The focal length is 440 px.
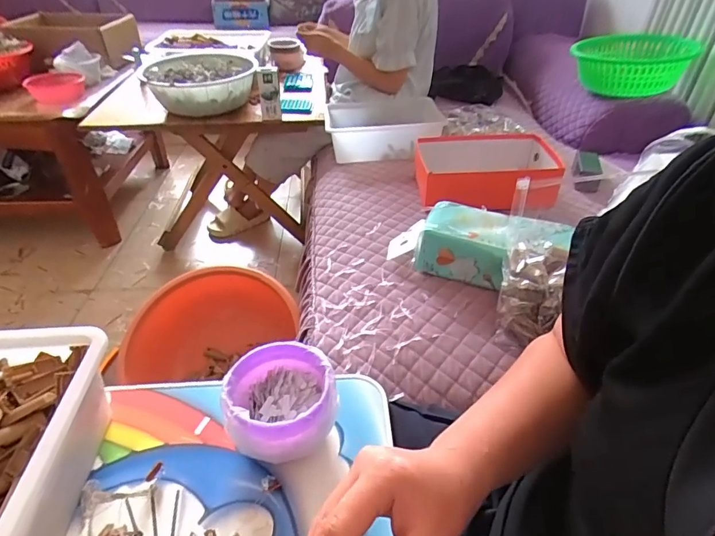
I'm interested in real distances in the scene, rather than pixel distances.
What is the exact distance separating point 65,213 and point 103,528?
4.748 feet

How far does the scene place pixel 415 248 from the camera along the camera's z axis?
2.660 feet

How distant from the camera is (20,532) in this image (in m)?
0.356

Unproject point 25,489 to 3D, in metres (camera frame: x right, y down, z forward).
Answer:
(-0.282, 0.188, 0.371)

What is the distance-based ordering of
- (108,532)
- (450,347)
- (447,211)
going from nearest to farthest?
1. (108,532)
2. (450,347)
3. (447,211)

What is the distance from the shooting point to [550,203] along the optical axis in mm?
986

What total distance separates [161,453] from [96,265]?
129.3 centimetres

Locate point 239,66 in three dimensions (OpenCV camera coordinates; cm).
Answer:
(-34.2, -58.3, 126.7)

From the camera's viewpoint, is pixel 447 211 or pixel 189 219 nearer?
pixel 447 211

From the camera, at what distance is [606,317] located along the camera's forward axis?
0.275m

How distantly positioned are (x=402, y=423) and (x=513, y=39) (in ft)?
6.818

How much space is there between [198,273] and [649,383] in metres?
0.813

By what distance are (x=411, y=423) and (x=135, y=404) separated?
33.6cm

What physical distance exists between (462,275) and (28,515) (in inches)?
25.76

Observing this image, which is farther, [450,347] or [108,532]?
[450,347]

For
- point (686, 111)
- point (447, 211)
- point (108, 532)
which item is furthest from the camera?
point (686, 111)

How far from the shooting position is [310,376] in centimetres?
50.1

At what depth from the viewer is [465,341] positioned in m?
0.693

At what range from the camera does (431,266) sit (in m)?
0.801

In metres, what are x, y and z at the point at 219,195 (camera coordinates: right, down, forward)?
(-0.605, -0.318, 1.918)

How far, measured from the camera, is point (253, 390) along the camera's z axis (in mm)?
481

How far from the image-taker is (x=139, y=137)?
1.921 metres
